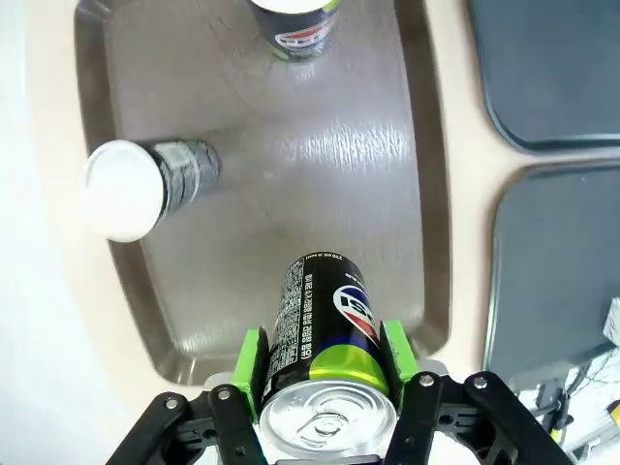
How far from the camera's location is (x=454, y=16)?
240 mm

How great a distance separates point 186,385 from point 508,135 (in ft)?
1.281

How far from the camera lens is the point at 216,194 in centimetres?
28.4

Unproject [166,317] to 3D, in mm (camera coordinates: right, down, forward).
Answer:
(-141, 78, 320)

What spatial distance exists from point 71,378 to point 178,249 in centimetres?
27.5

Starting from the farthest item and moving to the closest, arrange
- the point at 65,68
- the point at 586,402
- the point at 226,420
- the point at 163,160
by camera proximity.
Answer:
1. the point at 586,402
2. the point at 65,68
3. the point at 163,160
4. the point at 226,420

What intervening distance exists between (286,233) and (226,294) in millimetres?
80

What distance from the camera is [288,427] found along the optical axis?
0.115m

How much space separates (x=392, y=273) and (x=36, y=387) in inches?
20.88

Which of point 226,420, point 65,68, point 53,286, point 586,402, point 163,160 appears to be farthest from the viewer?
point 586,402

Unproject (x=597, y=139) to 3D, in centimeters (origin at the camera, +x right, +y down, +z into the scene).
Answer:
(30.0, -10.3, 26.8)

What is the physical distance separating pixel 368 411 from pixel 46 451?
71.8 cm

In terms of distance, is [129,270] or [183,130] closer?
[183,130]

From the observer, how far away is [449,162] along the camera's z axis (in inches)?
9.97

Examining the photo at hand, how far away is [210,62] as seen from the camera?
25.0cm

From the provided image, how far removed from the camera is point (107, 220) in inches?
6.61

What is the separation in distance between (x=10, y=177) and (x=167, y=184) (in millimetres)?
282

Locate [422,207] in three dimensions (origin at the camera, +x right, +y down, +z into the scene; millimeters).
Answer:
(95, -25, 287)

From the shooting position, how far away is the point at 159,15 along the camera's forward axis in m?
0.235

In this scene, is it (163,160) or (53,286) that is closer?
(163,160)

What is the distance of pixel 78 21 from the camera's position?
0.699ft

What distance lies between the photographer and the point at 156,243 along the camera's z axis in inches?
11.68

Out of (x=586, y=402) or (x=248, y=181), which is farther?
(x=586, y=402)
